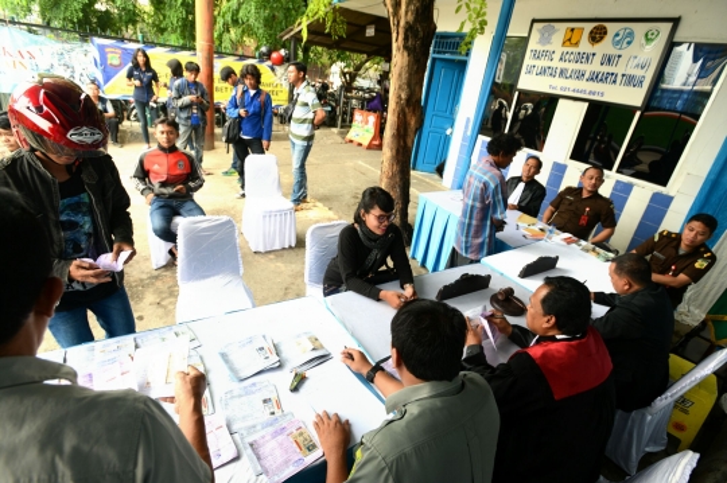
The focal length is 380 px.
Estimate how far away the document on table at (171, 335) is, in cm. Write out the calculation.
Endpoints: (134, 337), (197, 337)
Actual size ≈ 30.3 cm
Size in the image = 197 − 134 = 63 px
Depth = focal length × actual size / size in the image = 380 × 30.3 / 63 = 182.8 cm
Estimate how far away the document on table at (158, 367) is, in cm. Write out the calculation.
Endpoints: (161, 342), (161, 397)
Actual size ≈ 23.7 cm
Size in the image = 397 − 342 = 55 px
Depth = focal length × actual size / size in the image = 380 × 23.7 / 55 = 163.7 cm
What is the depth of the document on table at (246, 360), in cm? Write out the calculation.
Endpoints: (224, 364), (274, 345)
Actual size ≈ 24.8 cm
Size in the image = √((274 − 224)² + (364 − 345)²) = 53 px
Depth = focal length × actual size / size in the image = 380 × 24.8 / 53 = 177.8 cm
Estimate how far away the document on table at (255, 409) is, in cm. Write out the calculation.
Endpoints: (223, 413), (277, 391)
Actual size ≈ 23.6 cm
Size in the image = √((277 − 223)² + (413 − 391)²) = 58 px
Depth = focal length × actual size / size in the image = 380 × 23.6 / 58 = 154.6 cm
